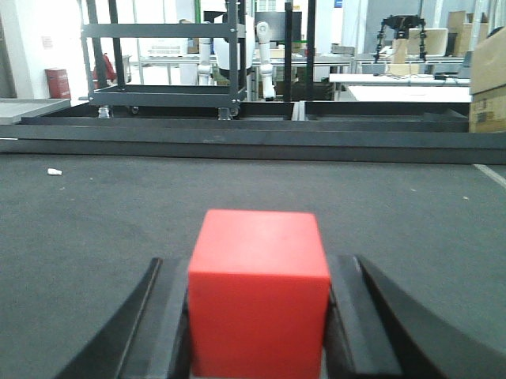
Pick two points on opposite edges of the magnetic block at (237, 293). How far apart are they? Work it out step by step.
Actual size ~ 3.3 cm
Endpoints: (187, 292), (329, 297)
Size in pixels = sqrt((329 - 187)**2 + (297 - 292)**2) = 142 px
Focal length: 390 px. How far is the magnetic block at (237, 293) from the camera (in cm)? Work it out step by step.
Depth = focal length * actual size / size in pixels = 390 * 3.3 / 142 = 9.1 cm
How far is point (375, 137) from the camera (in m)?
0.94
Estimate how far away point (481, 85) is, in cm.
102.0
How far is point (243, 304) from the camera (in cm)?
9.1
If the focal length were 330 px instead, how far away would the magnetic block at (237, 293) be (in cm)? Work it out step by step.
Depth = focal length * actual size / size in pixels = 330 * 3.3 / 142 = 7.7 cm
